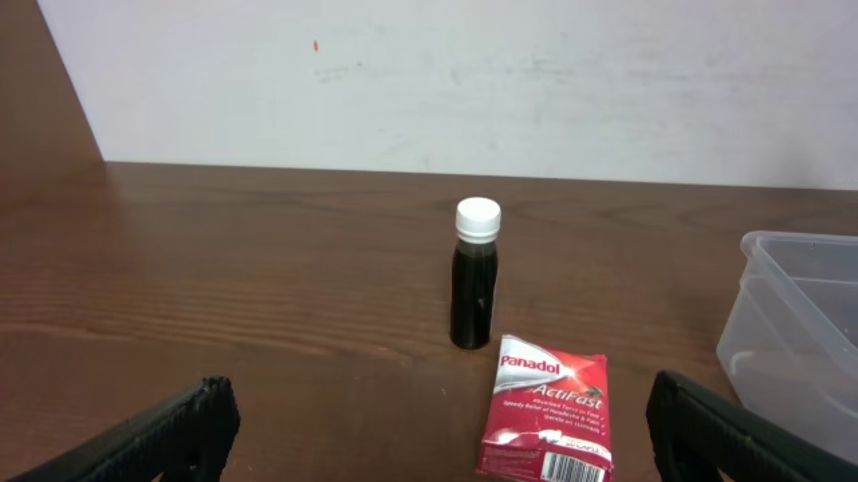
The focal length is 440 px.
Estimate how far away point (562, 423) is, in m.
0.238
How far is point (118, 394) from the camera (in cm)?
29.6
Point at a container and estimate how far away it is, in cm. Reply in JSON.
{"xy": [787, 352], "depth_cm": 24.9}
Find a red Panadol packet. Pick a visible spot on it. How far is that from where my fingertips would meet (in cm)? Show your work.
Where the fingertips would meet: at (427, 396), depth ≈ 9.5 cm
Red Panadol packet: at (546, 437), depth ≈ 23.3 cm
Ahead = object depth - fingertip depth = 23.3 - 9.5 = 13.8 cm
Right of the fingertips ≈ 6.2 cm
Down from the fingertips ≈ 7.1 cm
Distance = sqrt(ahead^2 + right^2 + down^2) = sqrt(13.8^2 + 6.2^2 + 7.1^2) = 16.7 cm
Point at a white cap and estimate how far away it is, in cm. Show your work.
Pixel: (477, 212)
Edges: (478, 197), (478, 243)
Span in the image = 243 - 197 = 46 px
True span ≈ 3.2 cm
Depth = focal length * true span / span in the image = 440 * 3.2 / 46 = 30.6 cm
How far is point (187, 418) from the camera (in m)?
0.078
